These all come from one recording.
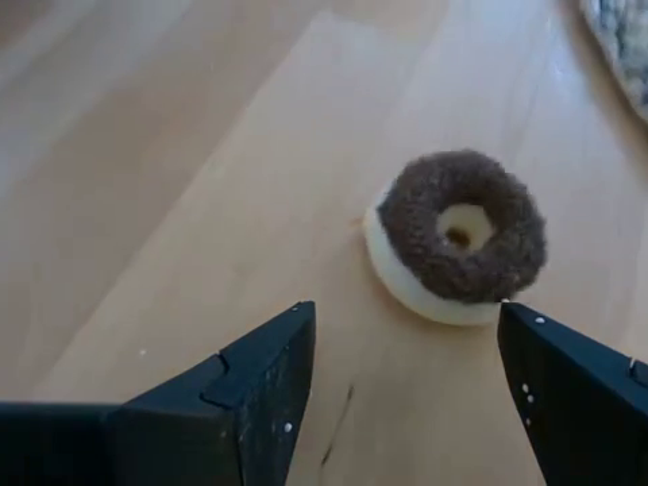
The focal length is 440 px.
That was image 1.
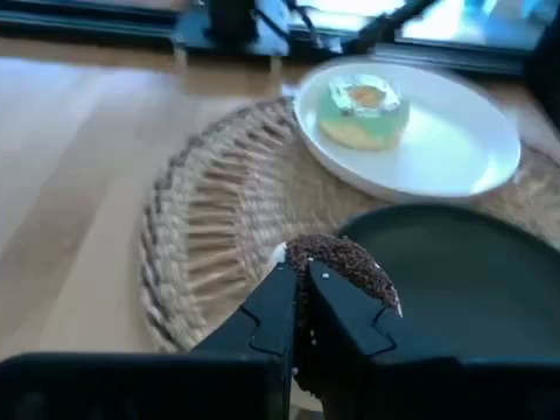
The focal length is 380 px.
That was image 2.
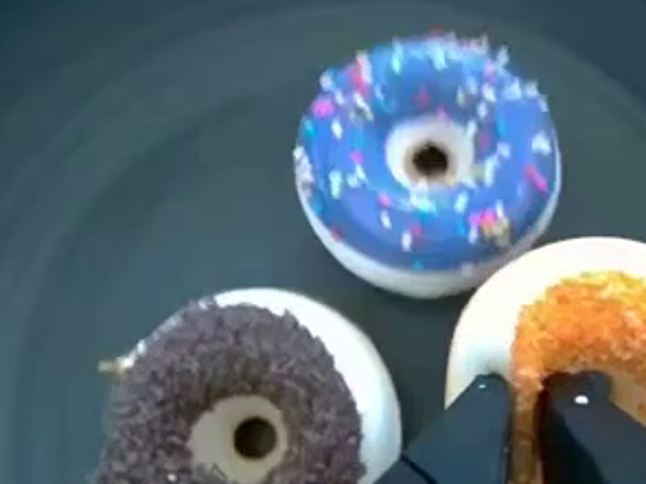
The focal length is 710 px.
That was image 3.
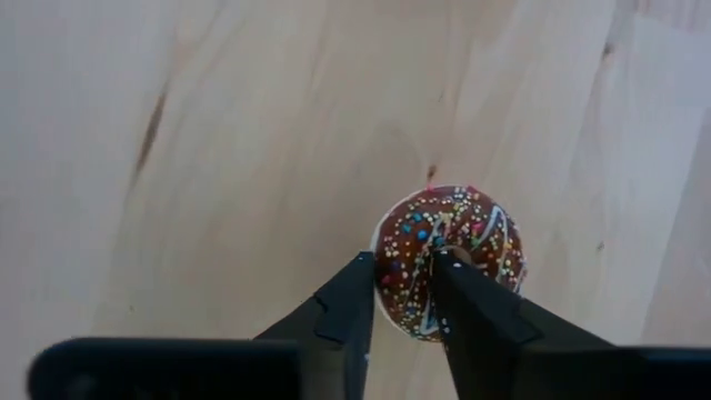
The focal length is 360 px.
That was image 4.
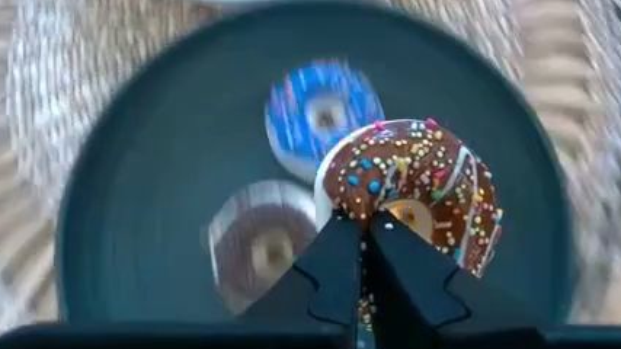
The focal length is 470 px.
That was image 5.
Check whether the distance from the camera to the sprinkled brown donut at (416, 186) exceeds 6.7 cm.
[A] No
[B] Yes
[B]
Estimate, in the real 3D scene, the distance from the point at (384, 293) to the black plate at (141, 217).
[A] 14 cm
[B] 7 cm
[A]
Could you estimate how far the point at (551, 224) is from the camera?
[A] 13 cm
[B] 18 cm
[B]
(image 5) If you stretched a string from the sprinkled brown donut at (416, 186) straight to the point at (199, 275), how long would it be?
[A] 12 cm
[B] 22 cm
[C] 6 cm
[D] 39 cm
[A]
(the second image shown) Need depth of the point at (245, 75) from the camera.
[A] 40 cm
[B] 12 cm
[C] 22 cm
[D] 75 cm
[A]
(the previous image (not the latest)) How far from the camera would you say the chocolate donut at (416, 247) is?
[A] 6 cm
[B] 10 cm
[B]
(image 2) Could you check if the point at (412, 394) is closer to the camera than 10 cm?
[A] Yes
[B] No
[A]
